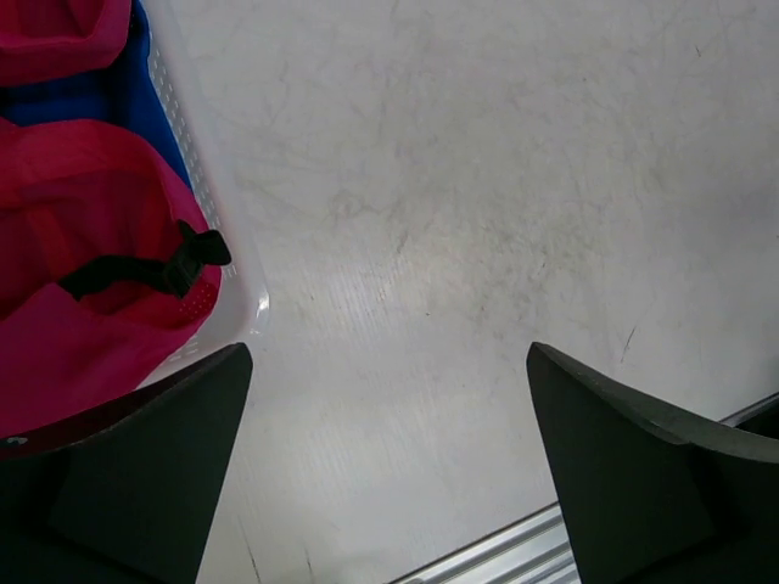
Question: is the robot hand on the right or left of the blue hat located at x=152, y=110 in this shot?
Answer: Right.

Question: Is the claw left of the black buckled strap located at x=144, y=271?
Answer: No.

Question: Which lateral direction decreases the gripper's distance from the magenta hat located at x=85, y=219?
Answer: Left.

